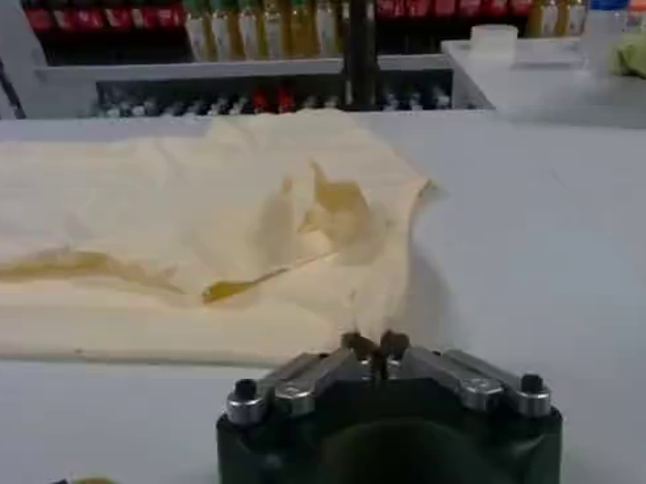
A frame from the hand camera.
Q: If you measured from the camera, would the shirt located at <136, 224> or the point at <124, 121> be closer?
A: the shirt located at <136, 224>
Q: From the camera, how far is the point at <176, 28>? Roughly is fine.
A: ~1.24 m
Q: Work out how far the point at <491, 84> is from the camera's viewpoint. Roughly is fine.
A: ~0.66 m
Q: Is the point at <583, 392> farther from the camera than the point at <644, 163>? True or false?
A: false
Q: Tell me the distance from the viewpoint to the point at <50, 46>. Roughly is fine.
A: ~1.29 m
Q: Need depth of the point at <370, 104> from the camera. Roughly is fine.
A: ~1.19 m
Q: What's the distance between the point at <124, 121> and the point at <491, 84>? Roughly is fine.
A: ~0.53 m
